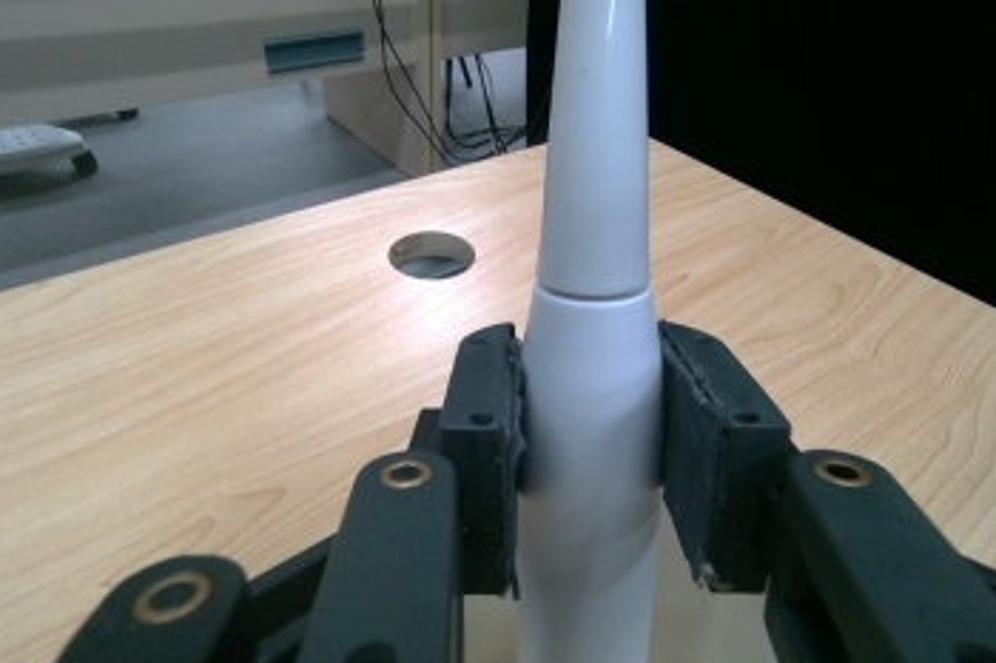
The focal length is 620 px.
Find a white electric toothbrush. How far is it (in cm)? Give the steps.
Location: (590, 348)
Edge pixels: (525, 340), (658, 342)
Size in the image = √((658 - 525)² + (342 - 340)²) = 133 px
Real size ≈ 2.0 cm
Depth = focal length × real size / size in the image = 620 × 2.0 / 133 = 9.3 cm
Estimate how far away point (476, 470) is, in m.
0.07
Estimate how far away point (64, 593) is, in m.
0.20
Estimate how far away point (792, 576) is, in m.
0.07
